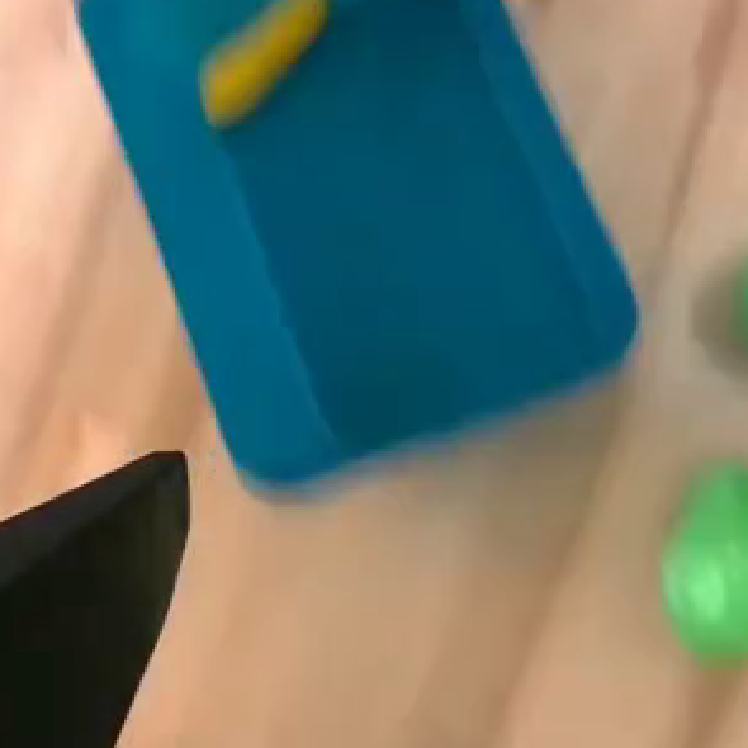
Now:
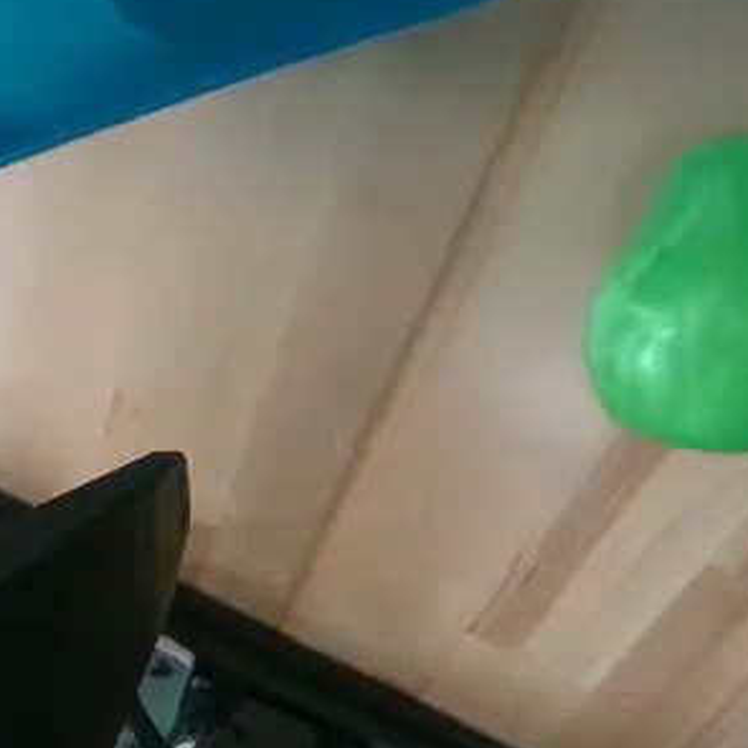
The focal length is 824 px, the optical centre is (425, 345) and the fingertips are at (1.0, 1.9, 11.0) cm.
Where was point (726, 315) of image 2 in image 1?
[747, 560]
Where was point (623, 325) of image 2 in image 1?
[689, 565]
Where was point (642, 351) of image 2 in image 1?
[705, 580]
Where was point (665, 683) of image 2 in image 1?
out of view
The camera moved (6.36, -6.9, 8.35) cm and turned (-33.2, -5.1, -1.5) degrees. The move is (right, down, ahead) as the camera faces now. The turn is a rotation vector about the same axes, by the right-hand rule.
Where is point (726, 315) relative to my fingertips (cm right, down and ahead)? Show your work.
In image 1: (747, 560)
Lens distortion: small
Corrected for the turn = (747, 560) rotated by (33.2, 5.1, 1.5) degrees = (844, 77)
Shift in y = 77 − 315 = -238 px
Pixels from centre = 77 − 345 = -268 px
Depth = (focal length × move down − pixels from centre × move ahead) / shift = (824 × (-6.9) − (-268) × 8.35) / (-238) = (-5685.6 − (-2237.8)) / (-238) = -3447.8 / (-238) = 14.5 cm
Right of the camera = (x − centre x) × depth / focal length = (726 − 425) × 14.5 / 824 = 5.3 cm
Down from the camera = (y − centre y) × depth / focal length = (315 − 345) × 14.5 / 824 = -0.5 cm
Offset = (right, down, depth) − fingertips = (5.3, -0.5, 14.5) − (1.0, 1.9, 11.0) = (4.3, -2.4, 3.5) cm
Would closing now pinch that exact spot? no
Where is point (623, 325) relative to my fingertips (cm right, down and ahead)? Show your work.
In image 1: (689, 565)
Lens distortion: small
Corrected for the turn = (689, 565) rotated by (33.2, 5.1, 1.5) degrees = (779, 81)
Shift in y = 81 − 325 = -244 px
Pixels from centre = 81 − 345 = -264 px
Depth = (focal length × move down − pixels from centre × move ahead) / shift = (824 × (-6.9) − (-264) × 8.35) / (-244) = (-5685.6 − (-2204.4)) / (-244) = -3481.2 / (-244) = 14.3 cm
Right of the camera = (x − centre x) × depth / focal length = (623 − 425) × 14.3 / 824 = 3.4 cm
Down from the camera = (y − centre y) × depth / focal length = (325 − 345) × 14.3 / 824 = -0.3 cm
Offset = (right, down, depth) − fingertips = (3.4, -0.3, 14.3) − (1.0, 1.9, 11.0) = (2.4, -2.2, 3.3) cm
Would closing now pinch that exact spot? no
